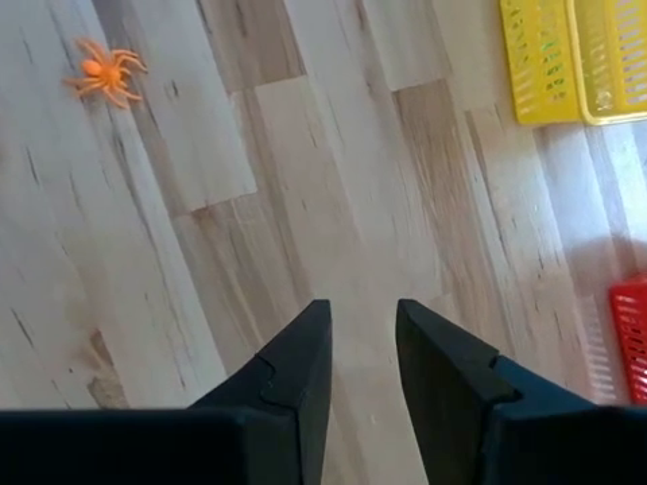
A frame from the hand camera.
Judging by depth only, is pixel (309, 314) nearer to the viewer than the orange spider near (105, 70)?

Yes.

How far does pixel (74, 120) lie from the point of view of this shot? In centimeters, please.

Maybe 19 centimeters.

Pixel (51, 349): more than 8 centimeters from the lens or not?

Yes.

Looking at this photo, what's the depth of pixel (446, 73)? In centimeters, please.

I'd estimate 25 centimeters.

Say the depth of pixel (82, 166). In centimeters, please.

19 centimeters.

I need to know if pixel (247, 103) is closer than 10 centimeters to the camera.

No.

